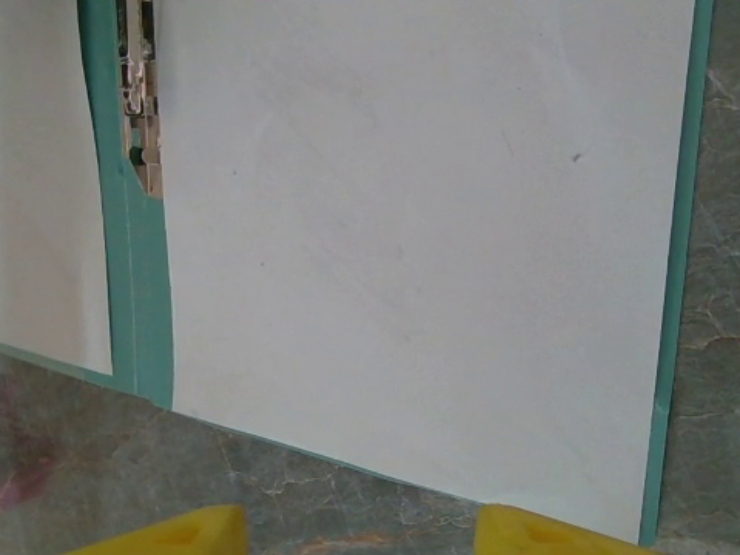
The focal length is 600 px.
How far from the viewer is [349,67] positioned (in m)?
0.219

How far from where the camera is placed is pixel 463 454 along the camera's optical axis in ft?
0.699

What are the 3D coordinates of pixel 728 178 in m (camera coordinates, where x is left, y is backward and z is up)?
(-0.094, -0.160, 0.026)

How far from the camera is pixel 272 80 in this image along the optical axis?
23.9cm

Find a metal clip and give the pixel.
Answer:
(139, 82)

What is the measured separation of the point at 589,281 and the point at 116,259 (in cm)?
24.0

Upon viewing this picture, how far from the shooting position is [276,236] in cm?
24.8

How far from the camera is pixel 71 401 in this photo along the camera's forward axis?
364mm

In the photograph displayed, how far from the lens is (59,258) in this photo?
34.7 cm

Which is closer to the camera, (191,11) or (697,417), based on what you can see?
(697,417)

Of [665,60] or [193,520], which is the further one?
[665,60]

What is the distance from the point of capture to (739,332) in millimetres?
162

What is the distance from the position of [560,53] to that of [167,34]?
0.579ft

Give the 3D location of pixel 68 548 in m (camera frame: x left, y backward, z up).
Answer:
(0.206, -0.396, -0.184)

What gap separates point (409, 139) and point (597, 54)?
0.211ft

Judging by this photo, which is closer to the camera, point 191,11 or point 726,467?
point 726,467

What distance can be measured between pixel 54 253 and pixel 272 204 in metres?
0.178

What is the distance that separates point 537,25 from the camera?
18.1cm
